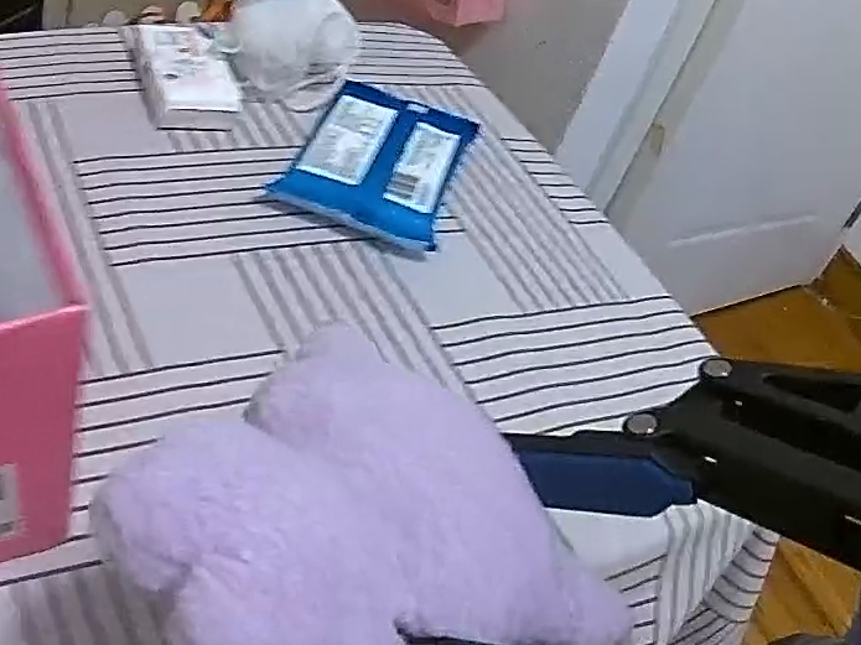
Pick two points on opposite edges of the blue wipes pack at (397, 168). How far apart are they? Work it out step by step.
Physical size ≈ 7.2 cm
Edges: (310, 136), (445, 187)
Size in the image = sqrt((445 - 310)^2 + (187 - 136)^2) = 144 px
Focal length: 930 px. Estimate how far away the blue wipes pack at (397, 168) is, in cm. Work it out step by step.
Depth = focal length * physical size / size in the image = 930 * 7.2 / 144 = 46.5 cm
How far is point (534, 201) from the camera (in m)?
0.487
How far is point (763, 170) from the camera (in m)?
1.234
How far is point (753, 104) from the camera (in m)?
1.070
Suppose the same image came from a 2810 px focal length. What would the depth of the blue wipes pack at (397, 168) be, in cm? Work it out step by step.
Depth = focal length * physical size / size in the image = 2810 * 7.2 / 144 = 140.5 cm
